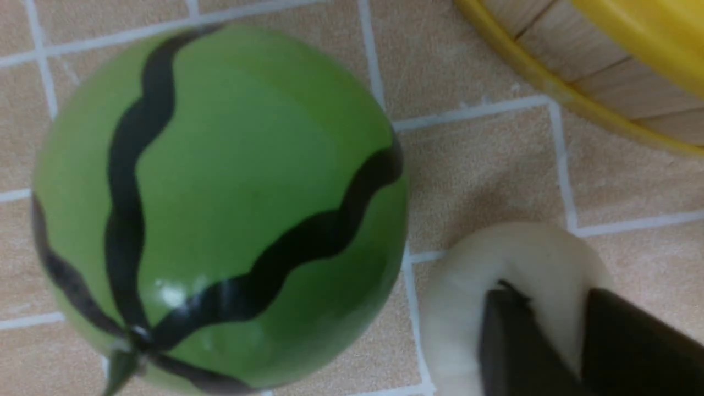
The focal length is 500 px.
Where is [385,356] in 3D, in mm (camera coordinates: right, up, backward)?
(9, -46, -150)

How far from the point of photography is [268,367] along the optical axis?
3.20 inches

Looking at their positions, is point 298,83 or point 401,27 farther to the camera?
point 401,27

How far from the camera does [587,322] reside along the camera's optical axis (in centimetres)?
10.6

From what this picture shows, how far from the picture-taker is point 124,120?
7.6cm

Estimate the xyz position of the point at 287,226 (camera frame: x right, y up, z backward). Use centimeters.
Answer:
(-1.0, -0.3, -7.5)

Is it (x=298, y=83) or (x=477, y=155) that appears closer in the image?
(x=298, y=83)

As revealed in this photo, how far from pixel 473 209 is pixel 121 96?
0.322 feet

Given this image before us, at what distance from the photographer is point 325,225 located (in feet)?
0.257

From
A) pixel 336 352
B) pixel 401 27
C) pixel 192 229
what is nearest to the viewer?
pixel 192 229

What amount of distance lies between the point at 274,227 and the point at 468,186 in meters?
0.083

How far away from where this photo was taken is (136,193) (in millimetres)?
73

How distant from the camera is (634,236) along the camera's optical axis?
0.142m

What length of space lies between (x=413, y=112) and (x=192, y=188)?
84 mm

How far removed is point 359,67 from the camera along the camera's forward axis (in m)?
0.142

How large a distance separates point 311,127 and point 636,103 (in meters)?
0.082

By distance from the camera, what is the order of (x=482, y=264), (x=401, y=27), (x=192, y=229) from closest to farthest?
(x=192, y=229) → (x=482, y=264) → (x=401, y=27)

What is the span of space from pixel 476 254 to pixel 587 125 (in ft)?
0.177

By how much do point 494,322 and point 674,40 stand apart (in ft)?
0.196

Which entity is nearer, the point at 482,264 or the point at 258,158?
the point at 258,158

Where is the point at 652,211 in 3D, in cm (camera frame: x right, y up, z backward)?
(8.4, -0.2, -14.1)

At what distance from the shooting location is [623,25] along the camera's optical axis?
8.3 centimetres

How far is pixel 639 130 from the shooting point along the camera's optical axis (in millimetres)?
128
